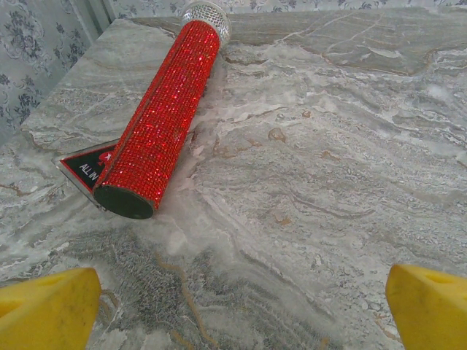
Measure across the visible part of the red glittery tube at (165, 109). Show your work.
Physical span ≈ 3.7 cm
Endpoints: (142, 97), (190, 122)
Apparent span = sqrt((190 - 142)^2 + (122 - 97)^2) = 54 px
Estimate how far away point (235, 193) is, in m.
0.191
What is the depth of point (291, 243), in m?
0.165
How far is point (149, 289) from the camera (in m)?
0.157
